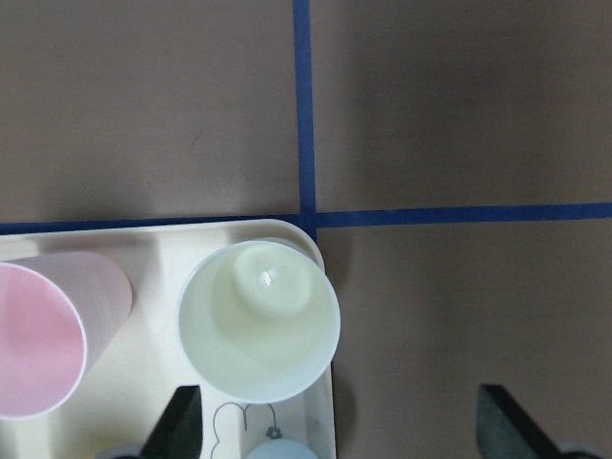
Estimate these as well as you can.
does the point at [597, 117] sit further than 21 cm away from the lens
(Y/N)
Y

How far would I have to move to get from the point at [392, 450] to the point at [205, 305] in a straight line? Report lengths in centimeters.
~17.1 cm

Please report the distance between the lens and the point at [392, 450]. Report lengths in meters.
~0.310 m

